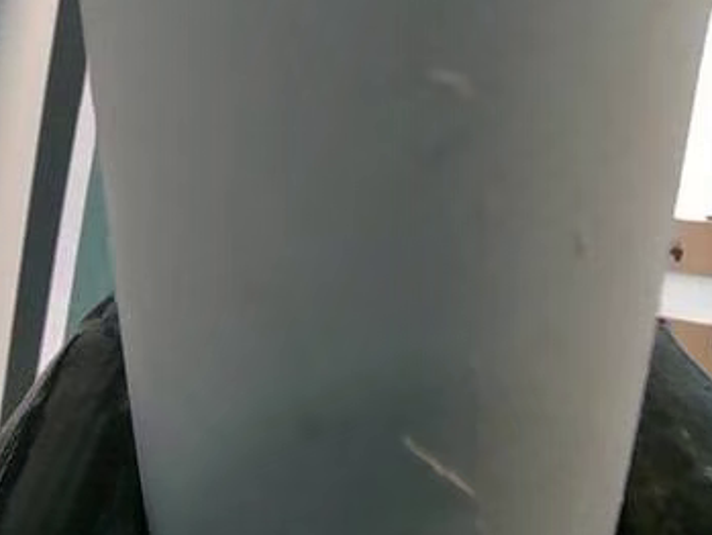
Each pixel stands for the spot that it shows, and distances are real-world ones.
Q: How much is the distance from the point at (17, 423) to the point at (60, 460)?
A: 0.6 cm
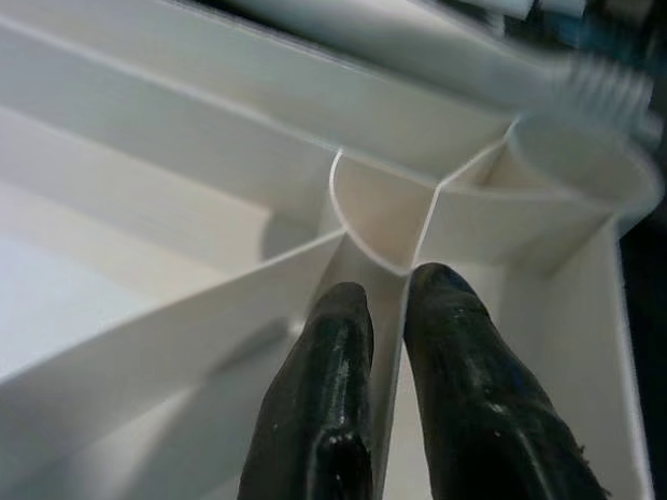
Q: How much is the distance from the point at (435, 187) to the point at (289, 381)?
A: 9.1 cm
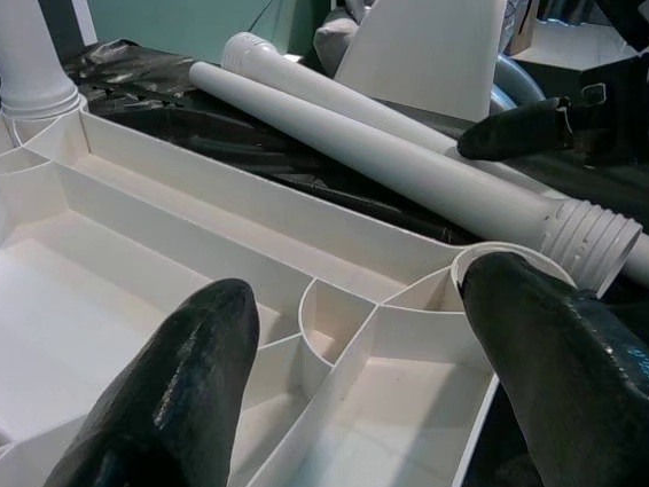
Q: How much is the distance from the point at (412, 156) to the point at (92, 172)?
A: 23.8 cm
